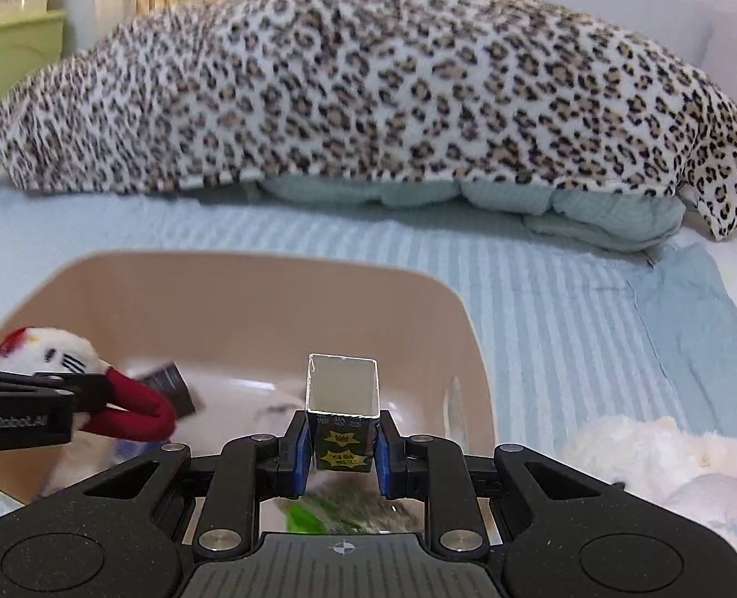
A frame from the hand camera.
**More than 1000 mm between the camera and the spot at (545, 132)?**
No.

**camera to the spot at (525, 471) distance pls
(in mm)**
78 mm.

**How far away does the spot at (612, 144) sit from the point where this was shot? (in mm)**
Looks like 436 mm.

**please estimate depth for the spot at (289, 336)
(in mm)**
Around 294 mm.

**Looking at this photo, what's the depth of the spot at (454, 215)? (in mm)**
Looks like 598 mm.

